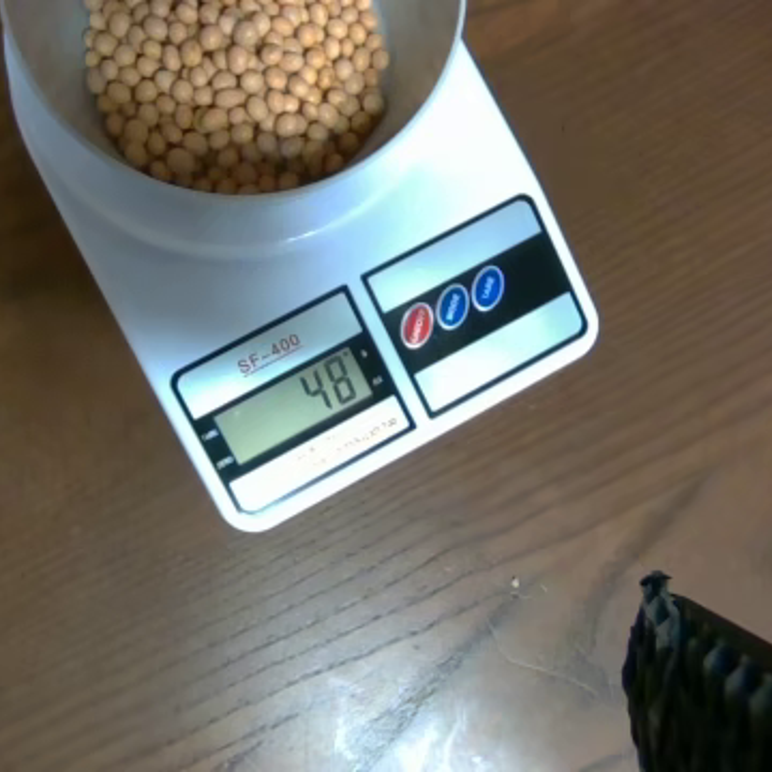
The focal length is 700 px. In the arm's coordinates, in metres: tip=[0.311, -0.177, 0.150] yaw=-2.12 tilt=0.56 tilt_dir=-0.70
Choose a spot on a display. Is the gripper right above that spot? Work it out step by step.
Display: at (322, 389)
Where the gripper would land: (258, 524)
Offset right in the image ≈ 0.021 m
Offset up in the image ≈ 0.046 m
Image right, in the arm's axes = (cos(yaw), sin(yaw)) = (cos(-2.12), sin(-2.12)) = (-0.522, -0.853)
Image up, in the arm's axes = (-sin(yaw), cos(yaw)) = (0.853, -0.522)
Move = offset right × image right + offset up × image up = 0.021 × (-0.522, -0.853) + 0.046 × (0.853, -0.522) = (0.028, -0.042) m
Goal = tip + move = (0.311, -0.177) + (0.028, -0.042) = (0.339, -0.219) m
Distance to move = √(0.028² + (-0.042)²) = 0.050 m
Lined up (within 0.02 m)? 0.050 ≥ 0.02, so no
